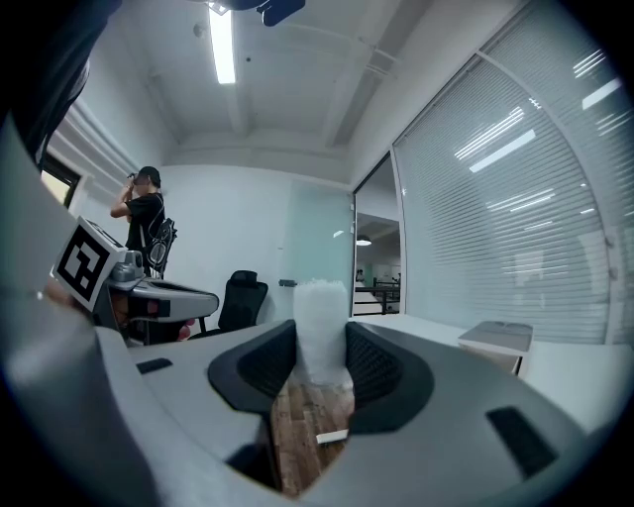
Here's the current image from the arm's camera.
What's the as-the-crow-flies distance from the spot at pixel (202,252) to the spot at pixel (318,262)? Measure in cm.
Looks like 132.2 centimetres.
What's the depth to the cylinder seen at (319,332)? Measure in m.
It's roughly 0.090 metres from the lens.
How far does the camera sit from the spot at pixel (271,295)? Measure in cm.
It's 151.7 centimetres away.
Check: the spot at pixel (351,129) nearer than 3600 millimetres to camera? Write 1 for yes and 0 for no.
1
